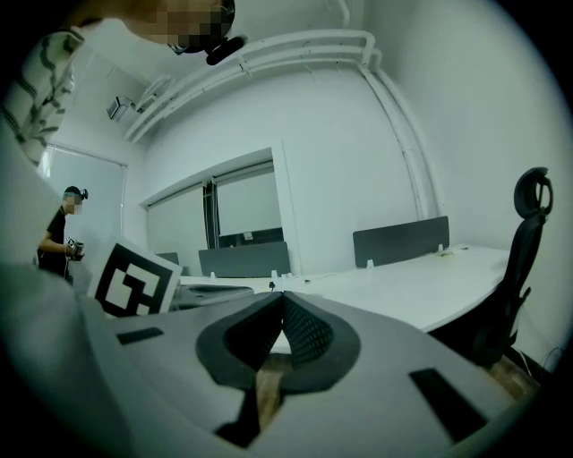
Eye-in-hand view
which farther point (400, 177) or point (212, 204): point (212, 204)
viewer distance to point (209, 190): 1.31 m
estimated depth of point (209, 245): 1.28 m
